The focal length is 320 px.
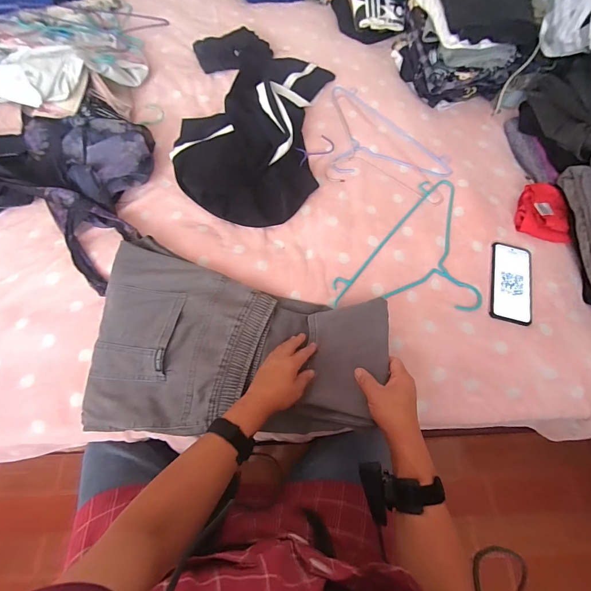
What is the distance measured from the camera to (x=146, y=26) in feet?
3.187

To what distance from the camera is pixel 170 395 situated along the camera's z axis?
53.6cm

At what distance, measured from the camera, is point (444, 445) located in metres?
1.043

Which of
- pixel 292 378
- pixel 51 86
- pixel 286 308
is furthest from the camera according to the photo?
pixel 51 86

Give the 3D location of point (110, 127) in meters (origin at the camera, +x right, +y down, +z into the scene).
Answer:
(-0.405, -0.366, 0.712)

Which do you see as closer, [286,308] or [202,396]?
[202,396]

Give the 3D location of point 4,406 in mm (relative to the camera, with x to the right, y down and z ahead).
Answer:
(-505, 193, 557)

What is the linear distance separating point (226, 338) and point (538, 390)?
59.1 centimetres

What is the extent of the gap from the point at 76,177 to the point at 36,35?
0.404 metres

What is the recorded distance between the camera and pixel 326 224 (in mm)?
688

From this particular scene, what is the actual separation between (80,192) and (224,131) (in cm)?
32.9

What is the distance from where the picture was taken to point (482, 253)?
665mm

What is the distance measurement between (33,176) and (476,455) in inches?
54.47

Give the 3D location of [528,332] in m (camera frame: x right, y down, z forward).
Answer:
(0.437, 0.070, 0.610)

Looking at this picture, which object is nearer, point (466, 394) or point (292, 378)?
point (292, 378)

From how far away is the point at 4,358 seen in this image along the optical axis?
0.572 meters

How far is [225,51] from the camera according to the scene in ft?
2.998

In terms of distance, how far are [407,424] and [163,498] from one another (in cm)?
30.6

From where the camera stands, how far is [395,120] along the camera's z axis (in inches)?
33.14

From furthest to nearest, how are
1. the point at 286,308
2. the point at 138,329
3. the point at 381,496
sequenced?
the point at 286,308, the point at 138,329, the point at 381,496

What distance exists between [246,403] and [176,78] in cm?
87.8

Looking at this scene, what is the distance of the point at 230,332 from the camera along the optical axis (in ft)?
1.848

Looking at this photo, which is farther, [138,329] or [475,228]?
[475,228]
